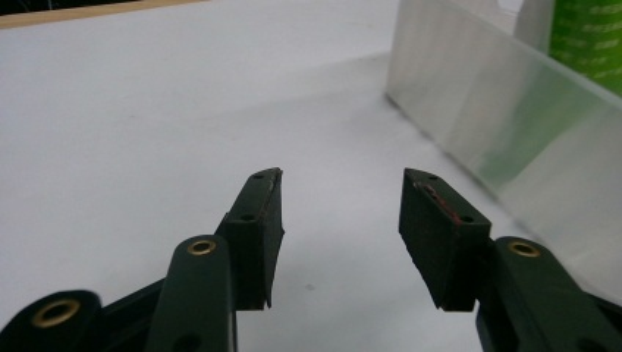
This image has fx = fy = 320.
Is it the spot at pixel (x=445, y=314) or the spot at pixel (x=179, y=279) that's farther from the camera? the spot at pixel (x=445, y=314)
How far into the scene is the spot at pixel (x=250, y=223), counting from the camera? 74 mm
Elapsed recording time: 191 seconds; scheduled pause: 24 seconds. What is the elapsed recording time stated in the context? 191 seconds
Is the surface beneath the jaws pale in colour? Yes, it is.
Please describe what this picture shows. Two black gripper jaws are positioned above a white surface, beside a translucent plastic container holding a green item with pale printing.
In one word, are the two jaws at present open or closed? Open
Depth-wise, the spot at pixel (x=415, y=166) or the bin wall at (x=505, y=110): which comes first? the bin wall at (x=505, y=110)
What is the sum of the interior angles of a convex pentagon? The interior angles of a convex pentagon sum to 540 degrees.
